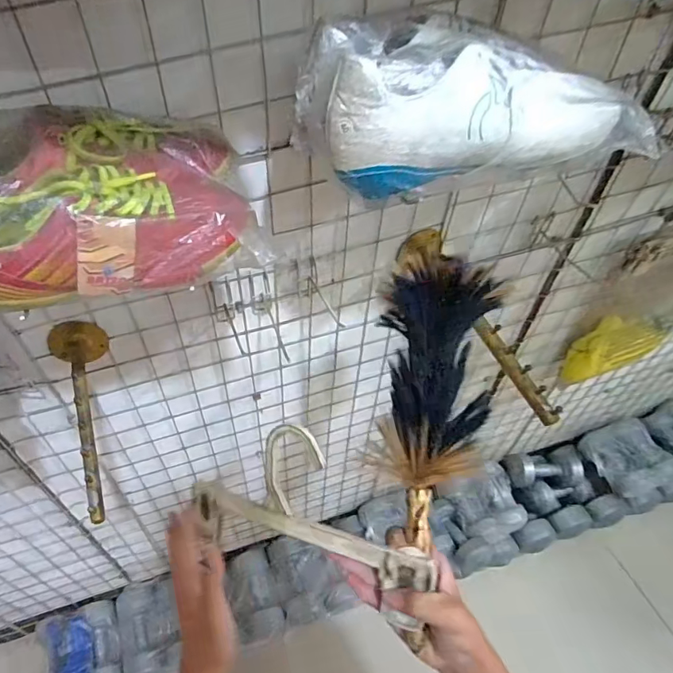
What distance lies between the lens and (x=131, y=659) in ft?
3.438

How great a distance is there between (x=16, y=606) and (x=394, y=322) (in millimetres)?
1235

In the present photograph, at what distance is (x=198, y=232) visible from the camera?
1.112ft

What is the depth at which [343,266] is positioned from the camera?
678 millimetres

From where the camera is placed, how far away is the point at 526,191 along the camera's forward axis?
28.17 inches

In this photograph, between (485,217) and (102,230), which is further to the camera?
(485,217)

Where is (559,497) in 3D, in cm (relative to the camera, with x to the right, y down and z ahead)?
(60.8, 47.2, 139.8)

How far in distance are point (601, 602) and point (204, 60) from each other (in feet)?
5.936

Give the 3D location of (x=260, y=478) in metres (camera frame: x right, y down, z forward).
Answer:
(-0.179, 0.325, 0.990)

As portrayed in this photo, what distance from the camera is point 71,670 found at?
0.964 m

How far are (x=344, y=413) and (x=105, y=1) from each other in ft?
2.392

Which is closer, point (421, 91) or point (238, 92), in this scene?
point (421, 91)

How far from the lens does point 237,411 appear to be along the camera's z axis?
2.658 feet

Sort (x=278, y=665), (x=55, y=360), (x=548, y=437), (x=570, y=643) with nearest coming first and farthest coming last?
(x=55, y=360) → (x=278, y=665) → (x=548, y=437) → (x=570, y=643)

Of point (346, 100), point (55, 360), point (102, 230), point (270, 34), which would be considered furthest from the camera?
point (55, 360)

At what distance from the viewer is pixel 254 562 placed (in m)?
1.192

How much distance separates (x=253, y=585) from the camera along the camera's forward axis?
1.173 meters

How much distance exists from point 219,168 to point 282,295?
27.4 cm

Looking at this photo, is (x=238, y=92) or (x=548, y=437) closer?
(x=238, y=92)

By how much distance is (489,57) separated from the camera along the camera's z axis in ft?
1.278

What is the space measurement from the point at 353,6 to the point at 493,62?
0.156 metres

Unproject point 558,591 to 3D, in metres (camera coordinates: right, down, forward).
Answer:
(0.726, 0.878, 1.633)

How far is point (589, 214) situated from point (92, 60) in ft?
2.372
